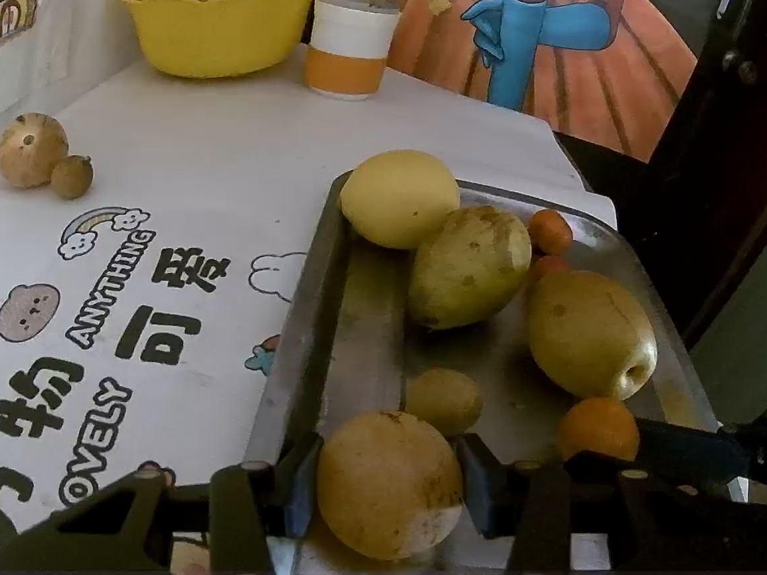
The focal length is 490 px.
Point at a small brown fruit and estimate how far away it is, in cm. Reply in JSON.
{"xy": [441, 399], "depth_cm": 17.8}
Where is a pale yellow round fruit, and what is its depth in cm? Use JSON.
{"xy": [398, 196], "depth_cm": 24.2}
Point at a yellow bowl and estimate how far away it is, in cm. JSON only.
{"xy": [226, 30], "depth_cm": 35.6}
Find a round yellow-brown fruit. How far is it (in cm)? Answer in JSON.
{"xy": [386, 508], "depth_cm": 12.9}
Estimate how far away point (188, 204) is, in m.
0.266
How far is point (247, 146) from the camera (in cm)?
33.1
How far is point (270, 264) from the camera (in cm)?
24.4
